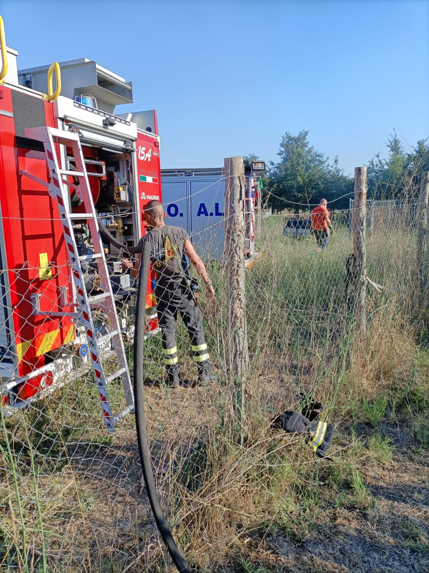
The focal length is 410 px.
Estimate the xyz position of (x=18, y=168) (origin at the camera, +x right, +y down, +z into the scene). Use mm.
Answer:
(-1595, -958, 3332)

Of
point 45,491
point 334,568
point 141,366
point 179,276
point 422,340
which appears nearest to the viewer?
point 141,366

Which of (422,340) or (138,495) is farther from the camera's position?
(422,340)

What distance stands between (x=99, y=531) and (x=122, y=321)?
2.63 m

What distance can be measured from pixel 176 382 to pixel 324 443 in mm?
1839

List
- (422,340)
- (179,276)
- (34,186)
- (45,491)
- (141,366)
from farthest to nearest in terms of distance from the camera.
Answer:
(422,340), (179,276), (34,186), (45,491), (141,366)

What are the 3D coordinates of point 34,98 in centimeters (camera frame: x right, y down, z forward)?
(-153, -160, 349)

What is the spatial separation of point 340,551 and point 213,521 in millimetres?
720

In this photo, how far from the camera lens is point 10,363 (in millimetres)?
3357

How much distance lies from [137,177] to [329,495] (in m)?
4.14

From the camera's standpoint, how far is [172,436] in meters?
2.52

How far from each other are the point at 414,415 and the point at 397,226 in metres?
2.62

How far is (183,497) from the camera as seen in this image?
2.17m

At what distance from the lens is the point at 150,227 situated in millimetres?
5344

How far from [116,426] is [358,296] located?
2.80 meters

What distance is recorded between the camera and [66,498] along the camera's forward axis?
2.62 m

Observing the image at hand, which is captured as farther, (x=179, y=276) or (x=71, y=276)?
(x=179, y=276)

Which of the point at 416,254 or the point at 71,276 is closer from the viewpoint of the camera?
the point at 71,276

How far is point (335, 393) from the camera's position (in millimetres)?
3266

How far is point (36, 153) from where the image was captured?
3.49m

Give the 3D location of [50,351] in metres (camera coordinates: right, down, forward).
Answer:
(-1.49, 0.59, 3.72)

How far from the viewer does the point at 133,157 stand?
511cm

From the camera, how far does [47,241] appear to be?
12.1ft
